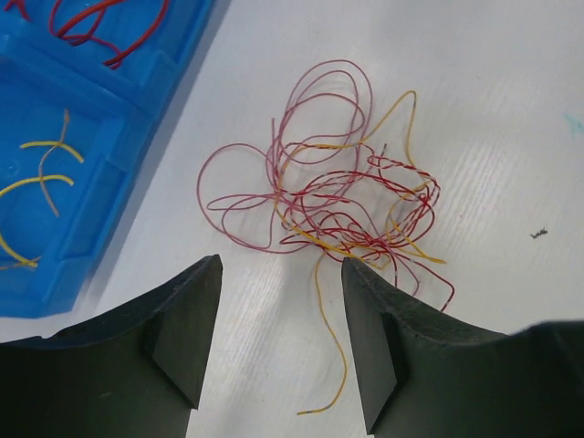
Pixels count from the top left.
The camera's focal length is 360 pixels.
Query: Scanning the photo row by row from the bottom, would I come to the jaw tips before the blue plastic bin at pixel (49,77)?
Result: yep
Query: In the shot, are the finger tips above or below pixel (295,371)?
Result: above
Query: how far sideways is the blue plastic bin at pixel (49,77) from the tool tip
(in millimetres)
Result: left 130 mm
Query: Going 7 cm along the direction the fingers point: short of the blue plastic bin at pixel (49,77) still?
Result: yep
